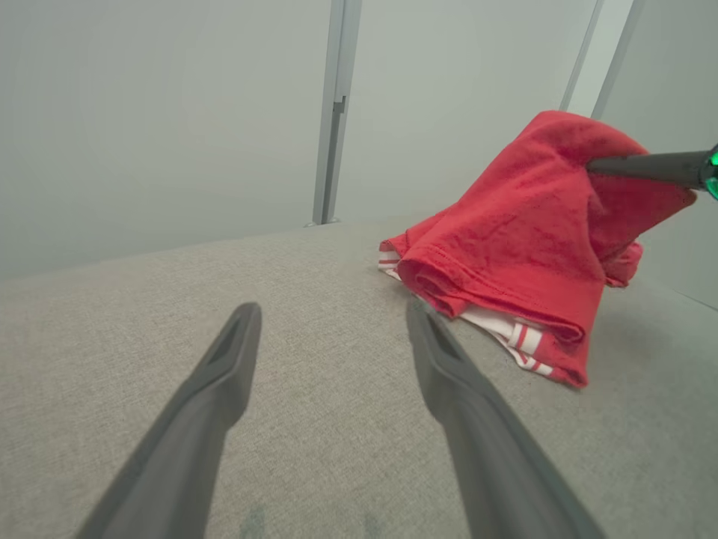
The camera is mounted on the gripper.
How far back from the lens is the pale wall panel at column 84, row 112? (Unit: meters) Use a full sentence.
From the lens, the pale wall panel at column 84, row 112 is about 0.503m away.

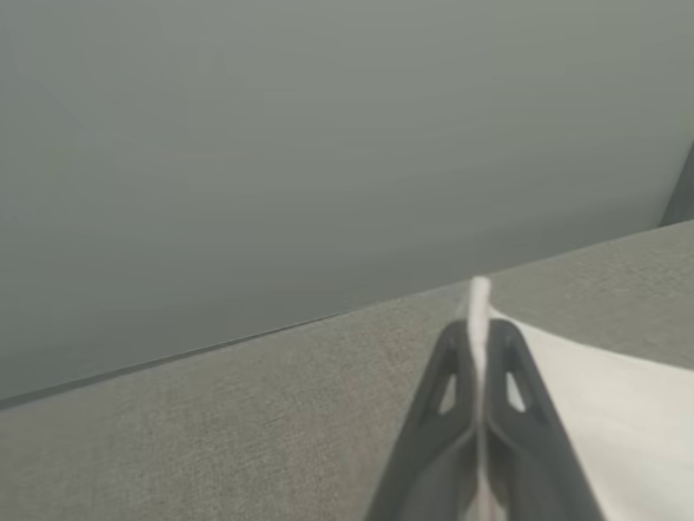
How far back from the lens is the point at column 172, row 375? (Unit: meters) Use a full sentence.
From the lens, the point at column 172, row 375 is about 0.237m away.

